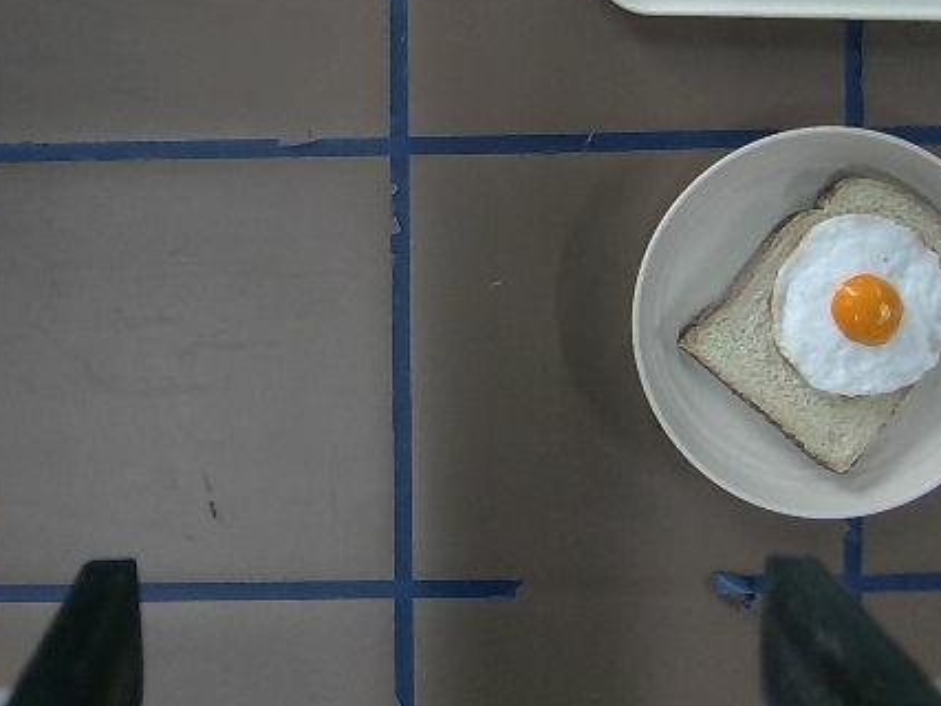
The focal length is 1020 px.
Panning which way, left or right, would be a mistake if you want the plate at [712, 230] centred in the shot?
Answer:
left
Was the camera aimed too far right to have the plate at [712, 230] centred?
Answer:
no
